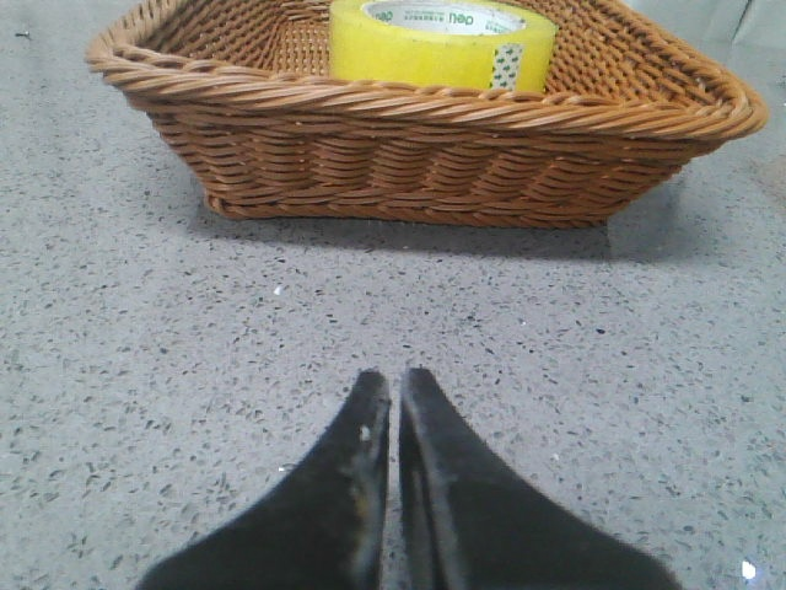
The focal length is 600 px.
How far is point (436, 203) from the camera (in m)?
0.242
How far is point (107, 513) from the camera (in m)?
0.142
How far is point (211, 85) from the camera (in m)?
0.186
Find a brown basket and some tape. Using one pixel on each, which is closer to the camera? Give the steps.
Brown basket: pixel (279, 138), depth ~ 20.9 cm
Tape: pixel (468, 43), depth ~ 25.4 cm
Compare the depths: 20.9 < 25.4
Closer to the camera: brown basket
